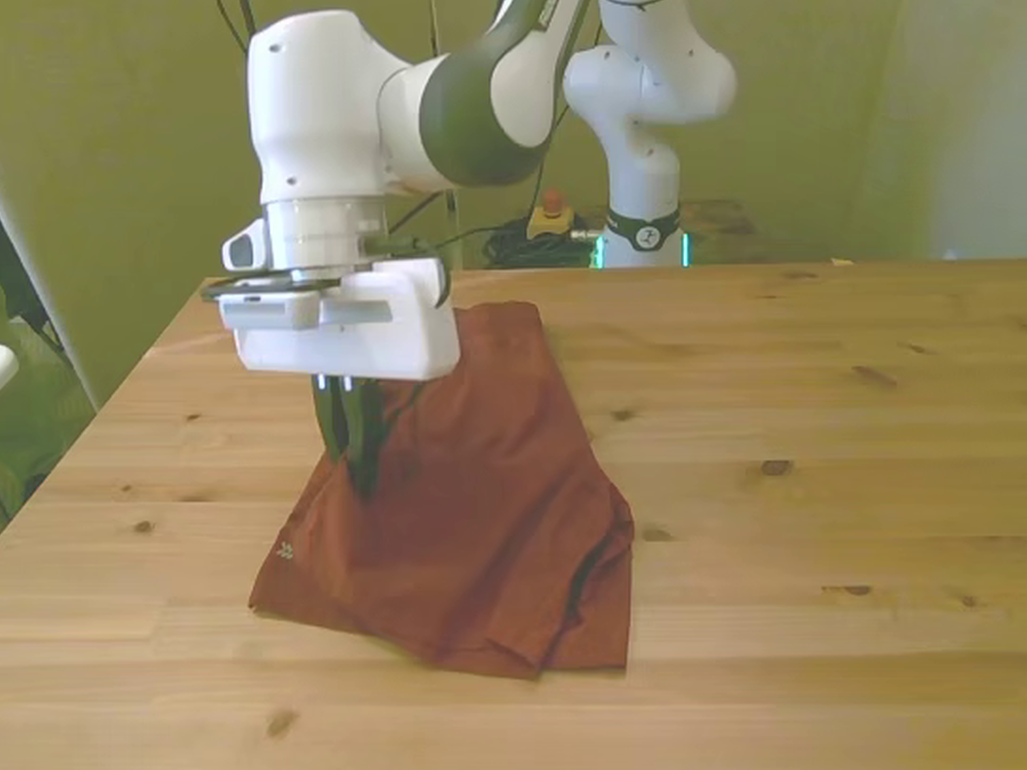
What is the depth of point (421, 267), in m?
0.494
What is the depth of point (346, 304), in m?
0.521
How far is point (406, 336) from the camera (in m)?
0.492
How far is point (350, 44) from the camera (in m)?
0.503
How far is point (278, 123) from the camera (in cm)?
49.0
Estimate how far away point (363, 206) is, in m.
0.511
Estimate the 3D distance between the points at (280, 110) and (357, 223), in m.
0.088
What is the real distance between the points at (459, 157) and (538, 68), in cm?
8.8
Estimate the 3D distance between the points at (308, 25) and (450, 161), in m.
0.126
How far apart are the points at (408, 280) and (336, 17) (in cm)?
18.6
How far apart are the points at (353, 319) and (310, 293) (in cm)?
4.5
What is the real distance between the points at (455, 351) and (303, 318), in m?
0.124
